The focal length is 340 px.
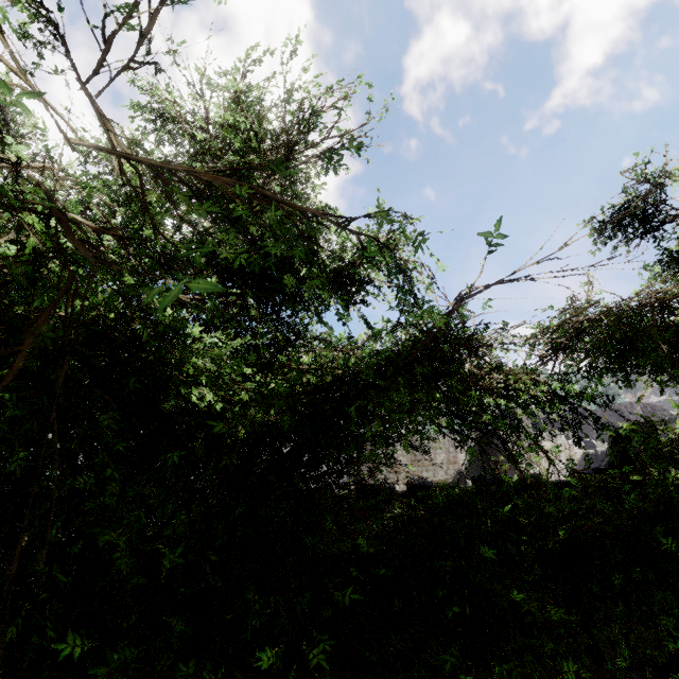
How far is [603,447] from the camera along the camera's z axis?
2827 cm

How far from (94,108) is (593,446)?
3649cm

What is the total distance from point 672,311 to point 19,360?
17.0 ft

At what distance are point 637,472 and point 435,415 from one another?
2.50 meters

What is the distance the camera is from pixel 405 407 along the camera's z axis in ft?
7.02

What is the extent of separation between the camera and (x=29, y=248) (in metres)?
1.03

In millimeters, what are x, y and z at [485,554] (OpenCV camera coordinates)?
(1320, 1944, 3072)

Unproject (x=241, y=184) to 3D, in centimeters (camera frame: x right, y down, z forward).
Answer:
(-41, -65, 142)

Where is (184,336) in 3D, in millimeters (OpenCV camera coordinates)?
(-952, -16, 2080)

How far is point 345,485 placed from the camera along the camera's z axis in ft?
9.80

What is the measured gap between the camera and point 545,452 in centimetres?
337

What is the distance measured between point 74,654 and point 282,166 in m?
2.22

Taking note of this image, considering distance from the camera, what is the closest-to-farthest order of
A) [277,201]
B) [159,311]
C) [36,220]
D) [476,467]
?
[159,311], [36,220], [277,201], [476,467]

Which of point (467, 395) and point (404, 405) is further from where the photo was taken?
point (467, 395)

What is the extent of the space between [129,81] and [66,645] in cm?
496

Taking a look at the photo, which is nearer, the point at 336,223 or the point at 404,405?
the point at 336,223

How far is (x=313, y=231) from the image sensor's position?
4.82 ft

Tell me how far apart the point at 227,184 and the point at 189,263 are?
1.22 feet

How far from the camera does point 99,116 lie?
4.19ft

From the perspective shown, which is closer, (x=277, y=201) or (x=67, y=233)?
(x=67, y=233)

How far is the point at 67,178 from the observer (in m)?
1.98

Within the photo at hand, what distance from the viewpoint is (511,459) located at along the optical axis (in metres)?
3.03

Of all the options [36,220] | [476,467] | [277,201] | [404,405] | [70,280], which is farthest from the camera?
[476,467]
